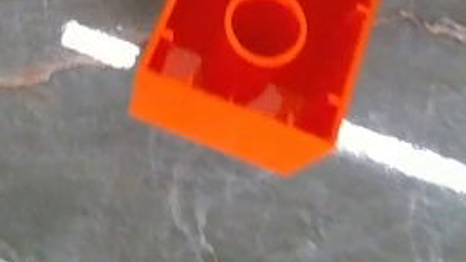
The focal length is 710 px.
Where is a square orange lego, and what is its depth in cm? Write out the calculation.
Location: (253, 53)
Edges: (164, 5), (355, 82)
Span in pixels = sqrt((355 - 164)^2 + (82 - 5)^2) = 206 px
Actual span: about 3.1 cm
Depth = focal length * actual span / span in pixels = 710 * 3.1 / 206 = 10.7 cm
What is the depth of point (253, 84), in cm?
11.2
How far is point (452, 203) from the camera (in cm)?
14.2
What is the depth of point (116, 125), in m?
0.145
